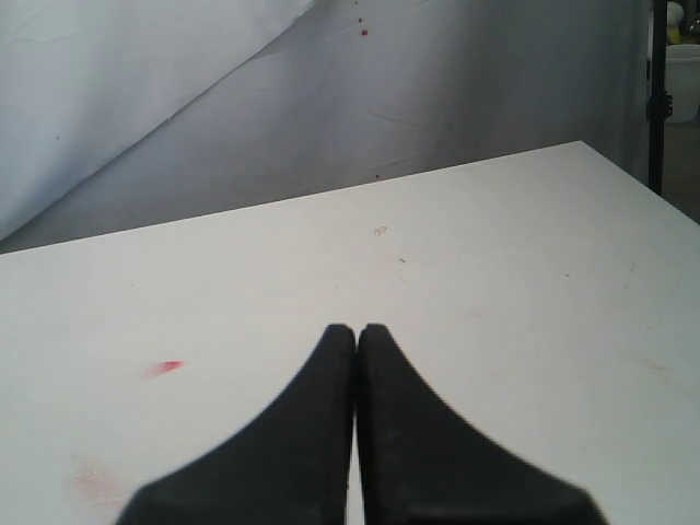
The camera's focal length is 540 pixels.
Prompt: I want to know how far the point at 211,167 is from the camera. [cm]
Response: I'd say 94.2 centimetres.

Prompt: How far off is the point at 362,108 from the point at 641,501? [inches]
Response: My estimate is 28.8 inches.

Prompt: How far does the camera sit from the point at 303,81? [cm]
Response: Close to 88.3 centimetres.

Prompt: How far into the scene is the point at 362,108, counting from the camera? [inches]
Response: It's roughly 35.8 inches from the lens.

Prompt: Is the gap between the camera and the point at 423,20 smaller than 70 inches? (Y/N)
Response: Y

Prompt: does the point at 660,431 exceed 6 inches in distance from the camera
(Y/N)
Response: Y

